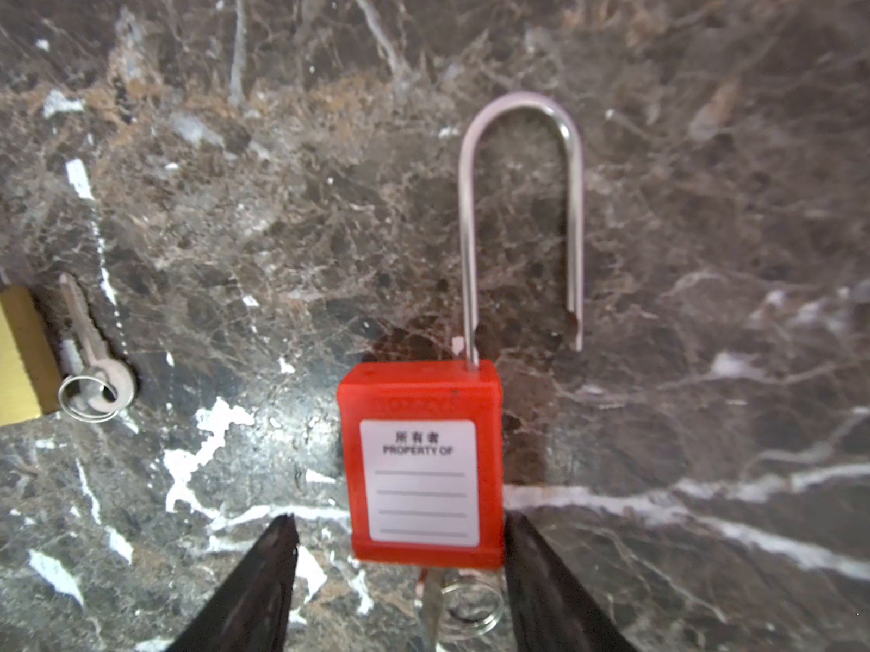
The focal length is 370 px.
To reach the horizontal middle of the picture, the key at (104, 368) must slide right.
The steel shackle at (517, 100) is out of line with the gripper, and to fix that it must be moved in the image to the left.
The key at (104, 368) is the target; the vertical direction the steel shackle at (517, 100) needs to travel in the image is down.
